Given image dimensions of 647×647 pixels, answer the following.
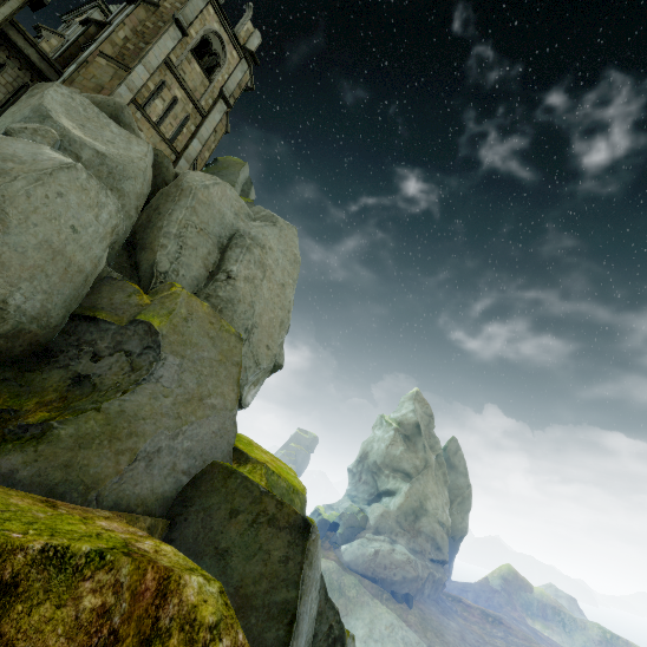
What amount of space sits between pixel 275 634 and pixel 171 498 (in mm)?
3932

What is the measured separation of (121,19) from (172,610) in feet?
82.4

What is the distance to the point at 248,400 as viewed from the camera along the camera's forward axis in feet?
62.4

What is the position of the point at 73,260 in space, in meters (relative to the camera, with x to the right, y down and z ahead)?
(-6.85, -1.73, 10.71)

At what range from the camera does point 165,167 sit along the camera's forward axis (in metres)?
17.5

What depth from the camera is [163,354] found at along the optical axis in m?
10.8

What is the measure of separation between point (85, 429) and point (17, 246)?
4.67m

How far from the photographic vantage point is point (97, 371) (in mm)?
10392

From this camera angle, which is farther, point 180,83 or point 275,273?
point 180,83

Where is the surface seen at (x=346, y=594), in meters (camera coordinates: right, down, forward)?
(2.48, 28.54, 39.70)

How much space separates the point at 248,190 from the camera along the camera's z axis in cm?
2839

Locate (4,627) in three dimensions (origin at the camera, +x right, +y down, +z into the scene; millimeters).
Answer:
(-3425, 3270, 4220)

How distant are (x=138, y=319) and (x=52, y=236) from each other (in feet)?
9.50

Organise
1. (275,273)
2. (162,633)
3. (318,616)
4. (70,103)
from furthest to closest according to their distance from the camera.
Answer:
(275,273), (70,103), (318,616), (162,633)

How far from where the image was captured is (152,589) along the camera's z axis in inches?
211

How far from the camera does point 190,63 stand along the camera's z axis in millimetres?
22169

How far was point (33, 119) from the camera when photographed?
12.6m

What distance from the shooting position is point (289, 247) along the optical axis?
2166 cm

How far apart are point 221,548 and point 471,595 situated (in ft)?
224

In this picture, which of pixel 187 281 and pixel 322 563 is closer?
pixel 187 281

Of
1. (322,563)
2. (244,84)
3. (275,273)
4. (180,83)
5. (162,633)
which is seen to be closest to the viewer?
(162,633)

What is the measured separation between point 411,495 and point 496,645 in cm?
1729

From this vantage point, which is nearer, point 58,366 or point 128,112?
point 58,366
